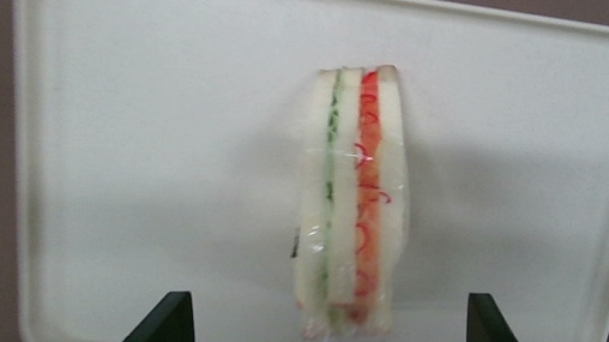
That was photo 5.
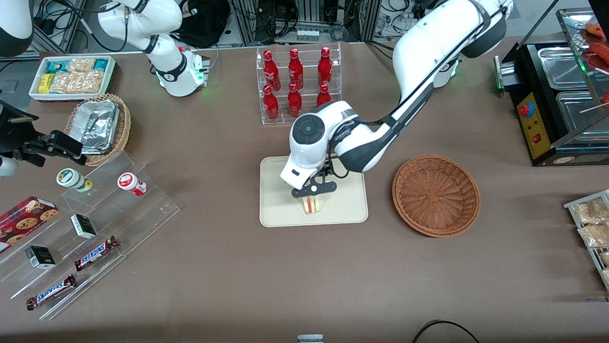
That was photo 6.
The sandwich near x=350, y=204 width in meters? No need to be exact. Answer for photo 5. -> 0.05
